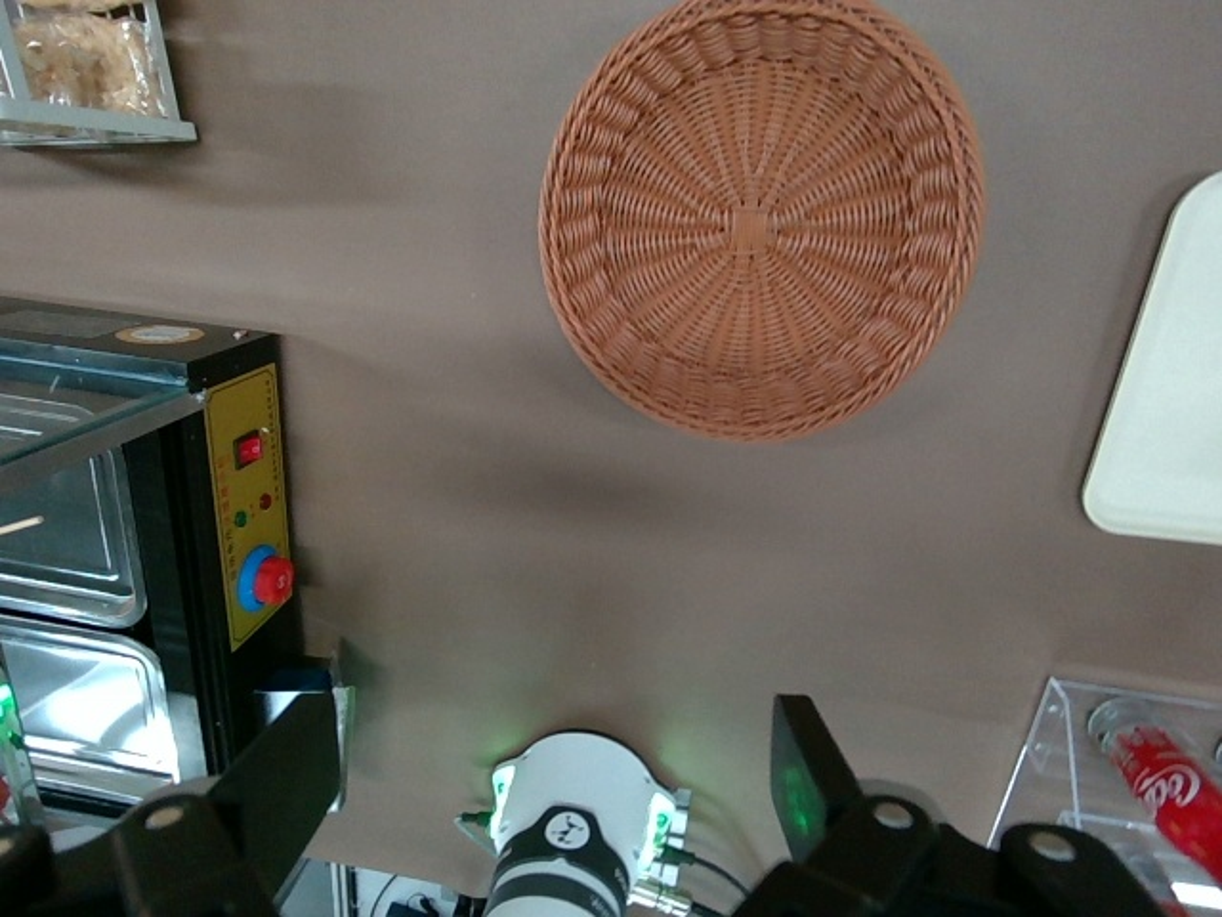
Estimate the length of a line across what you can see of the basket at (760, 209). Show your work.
Actual span: about 28.9 cm
Opposite edges: (541, 220), (982, 220)
Apparent span = 982 - 541 = 441 px
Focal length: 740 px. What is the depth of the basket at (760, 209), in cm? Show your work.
Distance from the camera = focal length * actual span / apparent span = 740 * 28.9 / 441 = 48.5 cm
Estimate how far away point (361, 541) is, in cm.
69.7
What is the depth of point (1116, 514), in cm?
58.0
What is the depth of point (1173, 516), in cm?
57.5
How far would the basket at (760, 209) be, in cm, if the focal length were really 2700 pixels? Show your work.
Distance from the camera = focal length * actual span / apparent span = 2700 * 28.9 / 441 = 176.9 cm
